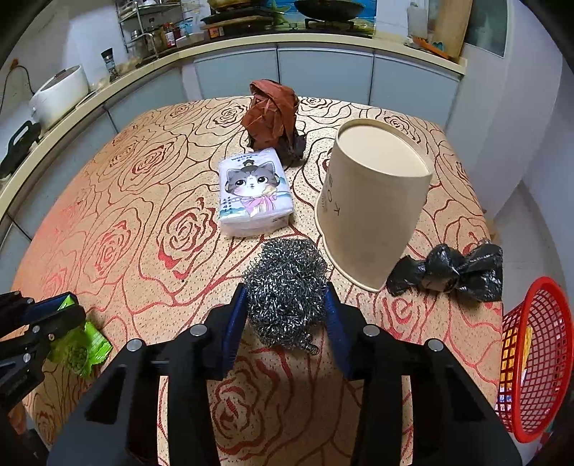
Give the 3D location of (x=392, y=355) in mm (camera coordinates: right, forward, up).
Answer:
(37, 62, -41)

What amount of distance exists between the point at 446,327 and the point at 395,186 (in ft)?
0.371

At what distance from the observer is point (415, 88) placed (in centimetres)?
60.5

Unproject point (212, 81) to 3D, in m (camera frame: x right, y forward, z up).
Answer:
(-0.313, 0.744, 0.661)

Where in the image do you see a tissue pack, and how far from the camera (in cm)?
(253,194), 15.6 cm

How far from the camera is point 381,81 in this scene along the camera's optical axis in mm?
632

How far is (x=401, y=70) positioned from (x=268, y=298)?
3.001 ft

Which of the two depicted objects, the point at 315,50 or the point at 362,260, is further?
the point at 315,50

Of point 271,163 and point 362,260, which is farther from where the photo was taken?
point 271,163

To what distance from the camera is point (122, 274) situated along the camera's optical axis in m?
0.155

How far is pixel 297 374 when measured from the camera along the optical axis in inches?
4.38

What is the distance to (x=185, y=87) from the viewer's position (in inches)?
30.19

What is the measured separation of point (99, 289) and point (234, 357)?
0.542ft

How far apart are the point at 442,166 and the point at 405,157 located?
189 millimetres

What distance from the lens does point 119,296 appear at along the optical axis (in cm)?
14.3

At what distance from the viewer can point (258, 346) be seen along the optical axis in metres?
0.122

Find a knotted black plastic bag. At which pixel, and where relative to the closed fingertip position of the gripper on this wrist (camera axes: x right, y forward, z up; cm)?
(448, 274), offset (9.5, -2.7, 1.3)

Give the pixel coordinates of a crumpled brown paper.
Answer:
[271, 111]

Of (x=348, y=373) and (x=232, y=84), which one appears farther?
(x=232, y=84)

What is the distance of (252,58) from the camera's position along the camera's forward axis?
64.6 cm

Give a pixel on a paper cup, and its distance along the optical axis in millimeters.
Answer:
[373, 208], 94 millimeters

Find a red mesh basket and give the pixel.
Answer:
[535,358]

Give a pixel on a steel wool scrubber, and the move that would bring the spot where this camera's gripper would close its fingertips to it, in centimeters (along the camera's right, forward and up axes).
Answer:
(287, 294), offset (0.0, -2.5, 0.8)
